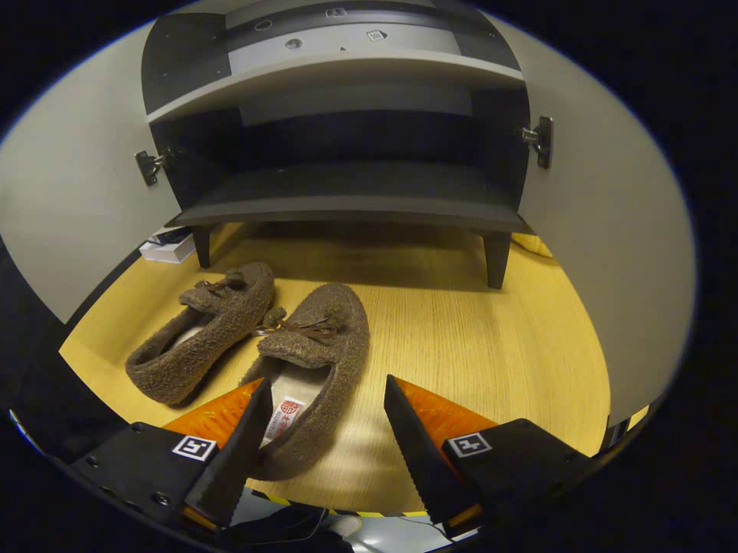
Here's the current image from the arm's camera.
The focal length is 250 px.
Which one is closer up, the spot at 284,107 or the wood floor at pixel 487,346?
wood floor at pixel 487,346
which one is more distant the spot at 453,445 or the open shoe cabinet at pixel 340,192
open shoe cabinet at pixel 340,192
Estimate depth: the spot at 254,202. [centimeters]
28.2
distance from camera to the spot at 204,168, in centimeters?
32.1
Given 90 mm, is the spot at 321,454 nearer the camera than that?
No
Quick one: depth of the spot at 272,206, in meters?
0.268
